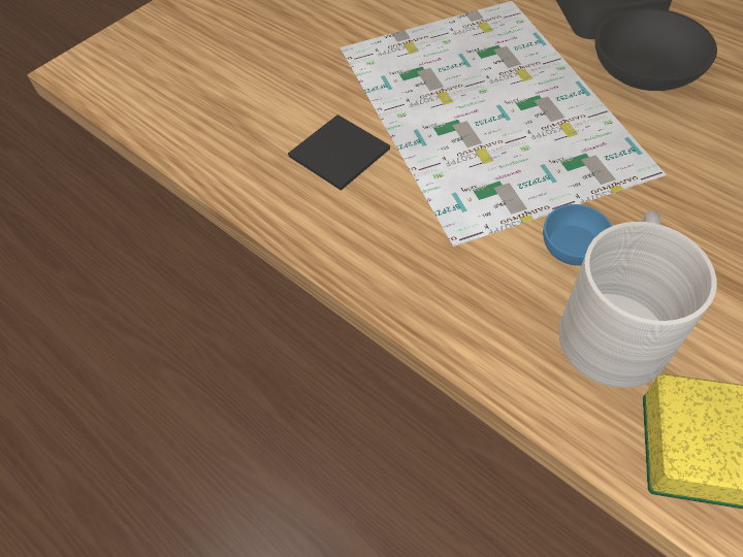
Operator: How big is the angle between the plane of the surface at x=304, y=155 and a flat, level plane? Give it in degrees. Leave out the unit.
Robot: 1
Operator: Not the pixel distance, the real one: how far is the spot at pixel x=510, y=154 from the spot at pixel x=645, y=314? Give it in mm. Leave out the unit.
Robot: 198
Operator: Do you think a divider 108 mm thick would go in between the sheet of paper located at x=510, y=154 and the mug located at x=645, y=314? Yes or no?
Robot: no
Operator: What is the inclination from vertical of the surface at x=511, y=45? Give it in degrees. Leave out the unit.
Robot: 90
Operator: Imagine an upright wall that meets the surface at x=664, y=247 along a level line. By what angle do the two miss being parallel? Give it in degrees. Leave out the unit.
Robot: 0
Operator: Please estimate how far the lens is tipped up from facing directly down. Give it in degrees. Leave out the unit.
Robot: 35
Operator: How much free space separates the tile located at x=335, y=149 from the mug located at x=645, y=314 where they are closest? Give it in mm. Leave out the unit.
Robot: 224
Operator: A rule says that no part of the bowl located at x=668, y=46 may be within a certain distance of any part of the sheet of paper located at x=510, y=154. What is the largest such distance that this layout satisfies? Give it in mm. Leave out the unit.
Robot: 22
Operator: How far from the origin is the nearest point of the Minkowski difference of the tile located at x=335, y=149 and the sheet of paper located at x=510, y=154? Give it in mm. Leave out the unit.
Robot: 6
